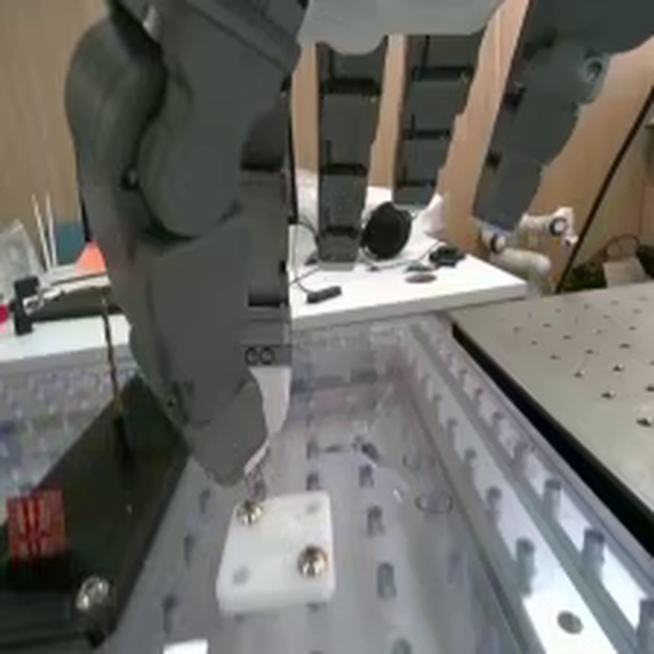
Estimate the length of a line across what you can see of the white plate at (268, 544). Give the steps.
Real size ~ 5.7 cm
Opposite edges: (226, 544), (331, 544)
Size in pixels = 331 - 226 = 105 px
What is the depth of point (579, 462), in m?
0.251
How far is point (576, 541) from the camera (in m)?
0.190
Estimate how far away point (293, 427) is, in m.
0.330
